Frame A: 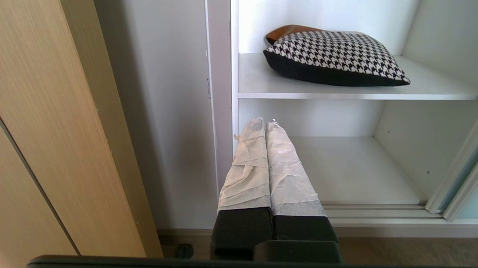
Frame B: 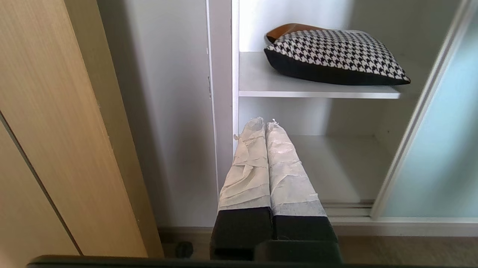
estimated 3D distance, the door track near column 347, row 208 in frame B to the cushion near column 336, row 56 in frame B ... 57 centimetres
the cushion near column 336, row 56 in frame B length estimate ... 38 centimetres
